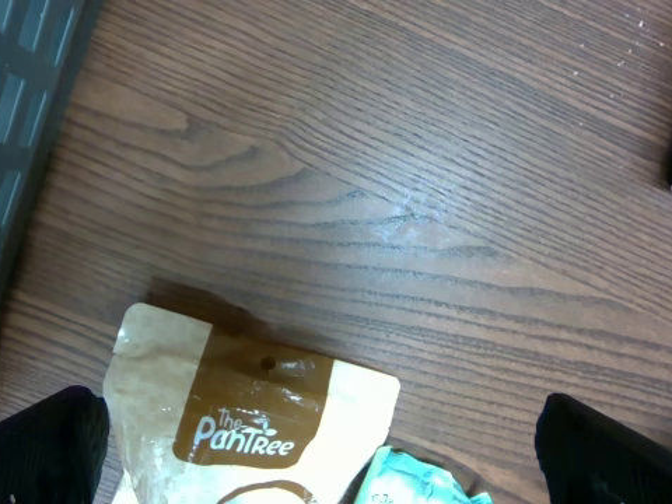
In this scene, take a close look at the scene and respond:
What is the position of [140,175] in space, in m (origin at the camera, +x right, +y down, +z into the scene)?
(-0.105, -0.041, 0.240)

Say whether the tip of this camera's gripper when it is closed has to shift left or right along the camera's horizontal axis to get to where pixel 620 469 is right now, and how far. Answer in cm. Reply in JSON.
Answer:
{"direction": "right", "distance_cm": 4.9}

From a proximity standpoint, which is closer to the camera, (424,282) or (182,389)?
(182,389)

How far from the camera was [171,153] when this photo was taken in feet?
0.789

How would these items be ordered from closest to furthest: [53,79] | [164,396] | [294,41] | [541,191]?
1. [53,79]
2. [164,396]
3. [294,41]
4. [541,191]

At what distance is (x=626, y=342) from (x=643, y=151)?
0.370ft

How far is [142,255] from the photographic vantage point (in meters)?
0.244

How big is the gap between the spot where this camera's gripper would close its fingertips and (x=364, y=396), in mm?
166

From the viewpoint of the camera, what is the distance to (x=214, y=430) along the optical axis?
0.721 feet

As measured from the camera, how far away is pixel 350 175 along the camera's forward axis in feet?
0.826

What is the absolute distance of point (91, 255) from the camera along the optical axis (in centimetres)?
24.1

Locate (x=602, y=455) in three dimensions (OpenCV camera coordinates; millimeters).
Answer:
(44, 34, 77)

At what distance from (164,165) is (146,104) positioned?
33mm

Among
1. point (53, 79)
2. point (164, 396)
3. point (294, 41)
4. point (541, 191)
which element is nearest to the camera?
point (53, 79)

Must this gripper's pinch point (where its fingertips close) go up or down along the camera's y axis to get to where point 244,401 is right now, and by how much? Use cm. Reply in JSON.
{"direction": "down", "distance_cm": 4.1}

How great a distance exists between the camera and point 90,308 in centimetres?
24.4

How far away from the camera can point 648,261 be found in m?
0.275

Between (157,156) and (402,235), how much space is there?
141 mm

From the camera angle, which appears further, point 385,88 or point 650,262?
point 650,262

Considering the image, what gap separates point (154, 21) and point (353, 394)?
0.739 ft

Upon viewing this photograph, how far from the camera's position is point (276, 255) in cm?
25.2

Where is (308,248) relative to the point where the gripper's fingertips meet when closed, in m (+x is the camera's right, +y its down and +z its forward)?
(-0.011, -0.036, 0.158)

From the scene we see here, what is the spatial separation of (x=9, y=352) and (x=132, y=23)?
7.49 inches

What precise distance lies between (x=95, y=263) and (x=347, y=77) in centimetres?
17.0

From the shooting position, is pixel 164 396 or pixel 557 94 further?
pixel 557 94

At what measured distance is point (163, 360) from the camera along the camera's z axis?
224 mm

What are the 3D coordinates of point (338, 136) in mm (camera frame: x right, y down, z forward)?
(1, -63, 249)
